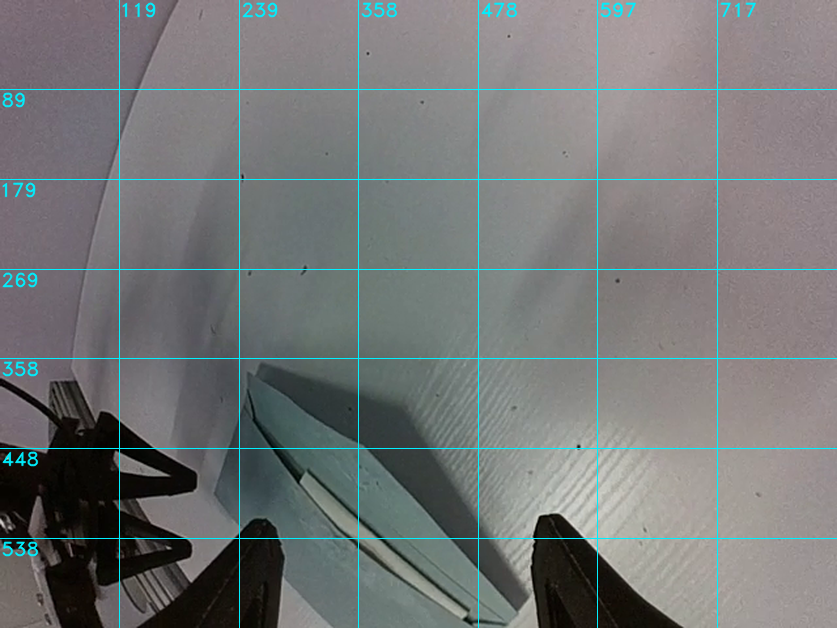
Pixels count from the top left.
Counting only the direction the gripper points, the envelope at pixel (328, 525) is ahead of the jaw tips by 0.11 meters.
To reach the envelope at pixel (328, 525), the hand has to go left.
